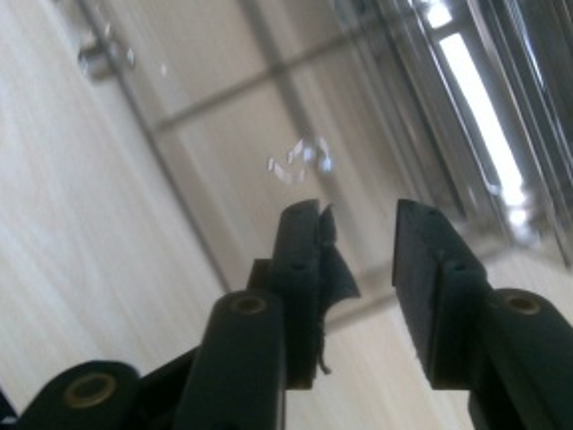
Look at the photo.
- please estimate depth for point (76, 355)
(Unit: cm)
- approx. 22.7 centimeters
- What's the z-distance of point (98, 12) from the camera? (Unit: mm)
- approx. 198 millimeters
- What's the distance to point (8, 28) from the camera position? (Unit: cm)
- approx. 19.8 centimeters
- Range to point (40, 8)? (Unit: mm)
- approx. 197 millimeters
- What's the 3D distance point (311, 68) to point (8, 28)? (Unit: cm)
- approx. 13.5 centimeters
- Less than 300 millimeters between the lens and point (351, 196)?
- yes
